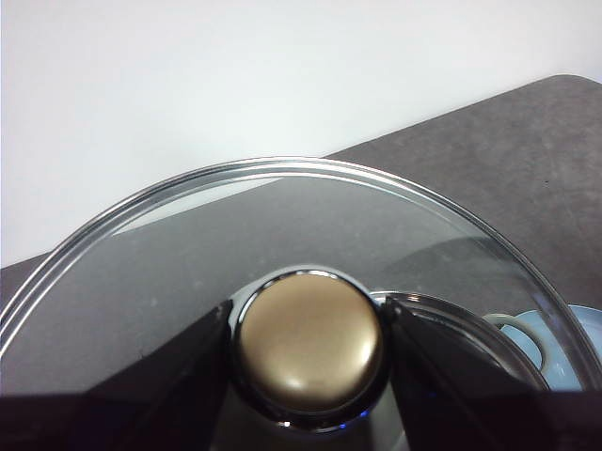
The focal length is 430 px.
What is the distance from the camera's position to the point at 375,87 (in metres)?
0.81

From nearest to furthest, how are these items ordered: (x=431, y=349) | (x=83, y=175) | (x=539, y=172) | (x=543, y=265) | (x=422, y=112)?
1. (x=431, y=349)
2. (x=543, y=265)
3. (x=83, y=175)
4. (x=539, y=172)
5. (x=422, y=112)

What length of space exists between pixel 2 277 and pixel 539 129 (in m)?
1.02

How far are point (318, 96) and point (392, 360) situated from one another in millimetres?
703

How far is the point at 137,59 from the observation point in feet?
2.01

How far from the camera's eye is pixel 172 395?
8.9 cm

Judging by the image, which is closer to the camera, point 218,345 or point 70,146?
point 218,345

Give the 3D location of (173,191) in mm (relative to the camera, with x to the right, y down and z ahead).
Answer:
(-58, -15, 186)

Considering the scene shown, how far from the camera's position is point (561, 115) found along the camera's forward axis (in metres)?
0.91

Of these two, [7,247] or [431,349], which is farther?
[7,247]

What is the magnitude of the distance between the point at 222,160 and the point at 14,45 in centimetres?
32.6

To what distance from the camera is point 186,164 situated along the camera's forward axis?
2.386 ft

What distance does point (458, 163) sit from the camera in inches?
31.93

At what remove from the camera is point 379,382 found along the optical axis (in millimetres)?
106

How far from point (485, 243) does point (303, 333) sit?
0.12 m

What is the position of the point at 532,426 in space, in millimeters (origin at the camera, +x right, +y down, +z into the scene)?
(33, 29, 62)

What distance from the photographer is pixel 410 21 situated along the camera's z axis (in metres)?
0.77
